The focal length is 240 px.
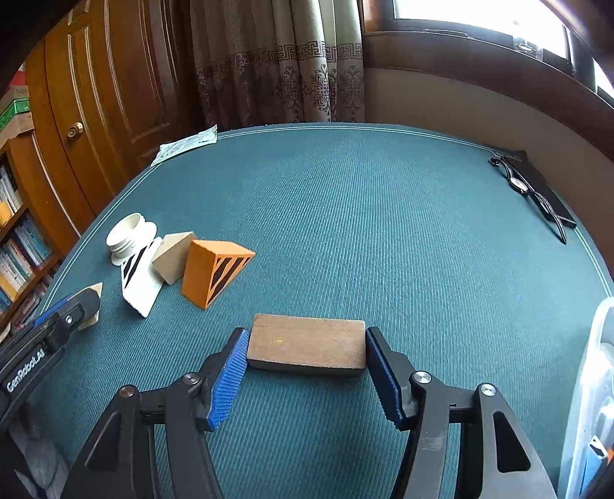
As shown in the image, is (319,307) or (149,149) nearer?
(319,307)

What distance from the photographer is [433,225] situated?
17.9cm

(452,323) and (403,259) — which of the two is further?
(403,259)

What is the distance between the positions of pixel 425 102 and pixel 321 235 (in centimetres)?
51.0

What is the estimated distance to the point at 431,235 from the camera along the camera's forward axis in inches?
6.78

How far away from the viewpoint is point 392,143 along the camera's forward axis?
295 mm

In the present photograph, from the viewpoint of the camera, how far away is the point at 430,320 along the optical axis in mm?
127

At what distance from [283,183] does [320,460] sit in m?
0.241

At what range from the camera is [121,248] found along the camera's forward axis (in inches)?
7.05

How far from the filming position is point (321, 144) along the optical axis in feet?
0.993

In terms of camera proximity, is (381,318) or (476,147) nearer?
(381,318)

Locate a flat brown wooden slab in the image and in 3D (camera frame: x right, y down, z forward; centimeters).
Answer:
(306, 346), at (-0.1, 3.7, 11.0)

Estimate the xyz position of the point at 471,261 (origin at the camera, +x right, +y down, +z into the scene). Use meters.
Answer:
(0.125, -0.007, 0.151)

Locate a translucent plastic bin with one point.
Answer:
(586, 403)

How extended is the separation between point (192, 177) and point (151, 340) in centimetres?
24.3

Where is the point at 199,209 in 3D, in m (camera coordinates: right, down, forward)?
(-0.116, -0.064, 0.226)

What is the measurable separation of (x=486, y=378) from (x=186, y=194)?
33.7cm

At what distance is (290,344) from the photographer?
0.111m

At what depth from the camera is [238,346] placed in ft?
0.336
